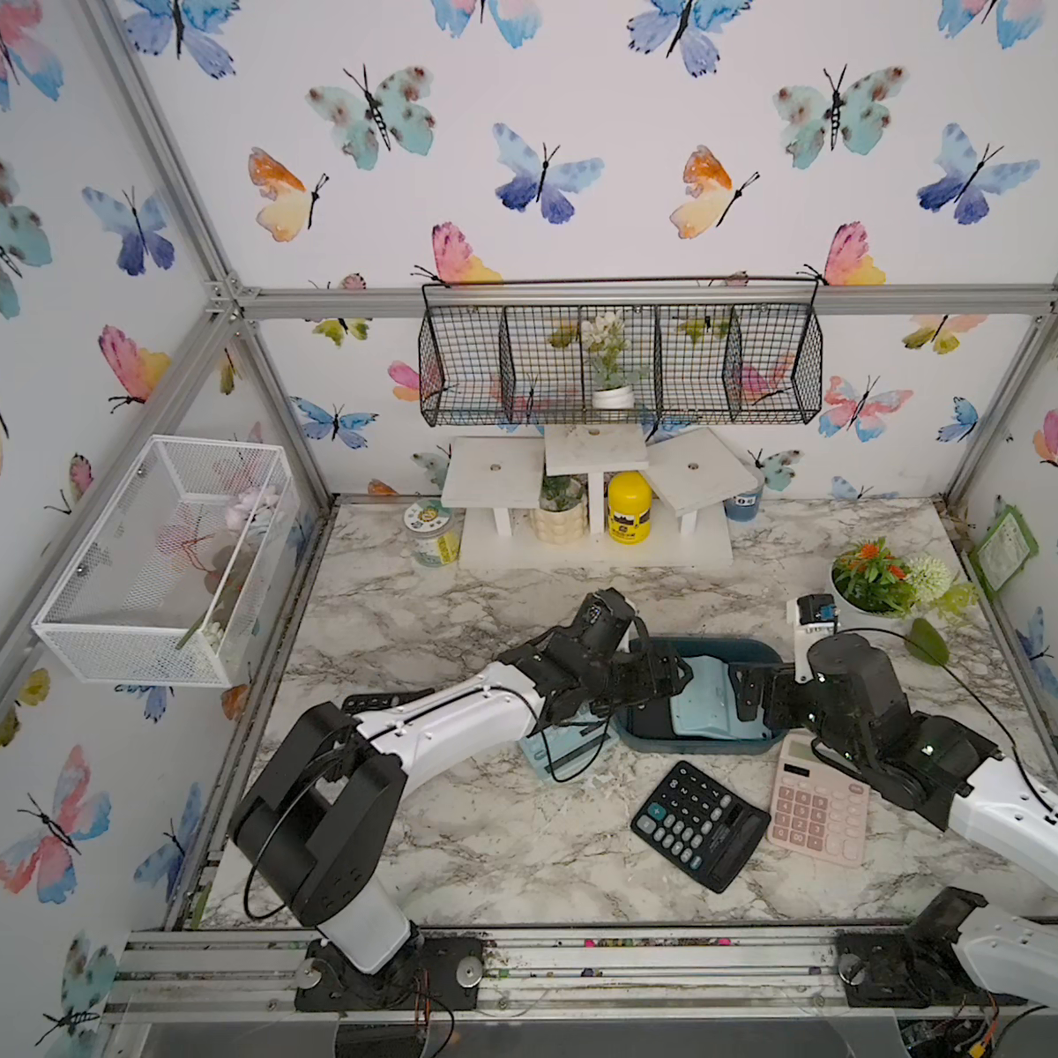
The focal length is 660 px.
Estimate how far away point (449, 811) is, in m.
0.88
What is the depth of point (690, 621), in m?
1.06
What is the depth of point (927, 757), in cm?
55.5
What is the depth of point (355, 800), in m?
0.45
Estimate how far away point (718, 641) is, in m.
1.05
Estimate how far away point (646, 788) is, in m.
0.89
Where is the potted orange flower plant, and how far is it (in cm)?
(918, 586), 91.9 cm
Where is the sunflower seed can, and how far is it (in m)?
(434, 529), 1.077 m
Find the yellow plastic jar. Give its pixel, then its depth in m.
(629, 492), 1.077 m
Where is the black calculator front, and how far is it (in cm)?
(703, 826), 83.6 cm
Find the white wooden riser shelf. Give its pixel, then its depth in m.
(618, 498), 1.087 m
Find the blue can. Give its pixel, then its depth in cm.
(740, 508), 117.9 cm
